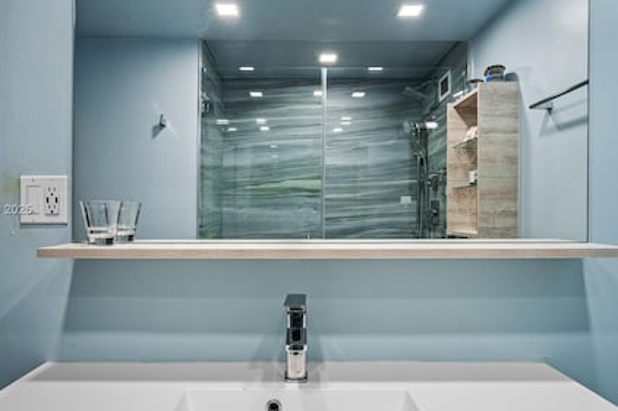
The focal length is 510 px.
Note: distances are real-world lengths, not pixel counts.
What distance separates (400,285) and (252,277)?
379 millimetres

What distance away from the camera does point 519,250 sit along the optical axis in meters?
1.13

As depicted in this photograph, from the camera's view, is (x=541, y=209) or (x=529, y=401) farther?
(x=541, y=209)

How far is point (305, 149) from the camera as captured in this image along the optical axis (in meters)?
1.27

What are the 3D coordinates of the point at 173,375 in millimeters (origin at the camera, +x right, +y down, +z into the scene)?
(-324, 406, 1224)

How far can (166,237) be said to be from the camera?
4.21 feet

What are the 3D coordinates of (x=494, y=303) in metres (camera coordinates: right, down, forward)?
(0.47, 0.25, 1.30)

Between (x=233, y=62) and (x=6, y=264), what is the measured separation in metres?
0.77

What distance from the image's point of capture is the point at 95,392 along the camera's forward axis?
3.67 ft

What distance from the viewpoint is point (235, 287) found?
1311 millimetres

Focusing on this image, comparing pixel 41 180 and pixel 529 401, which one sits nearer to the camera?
pixel 529 401

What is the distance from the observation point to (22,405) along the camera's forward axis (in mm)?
1044

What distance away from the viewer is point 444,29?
4.23 ft

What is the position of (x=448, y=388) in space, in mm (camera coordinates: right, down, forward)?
(316, 414, 1152)

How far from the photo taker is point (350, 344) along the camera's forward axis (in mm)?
1308

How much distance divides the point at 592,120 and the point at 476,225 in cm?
41

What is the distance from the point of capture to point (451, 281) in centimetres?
131

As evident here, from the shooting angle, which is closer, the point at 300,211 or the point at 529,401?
the point at 529,401

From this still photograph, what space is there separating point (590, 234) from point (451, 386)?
538 mm

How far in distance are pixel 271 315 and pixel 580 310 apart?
79 centimetres

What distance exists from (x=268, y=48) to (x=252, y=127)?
0.21 meters
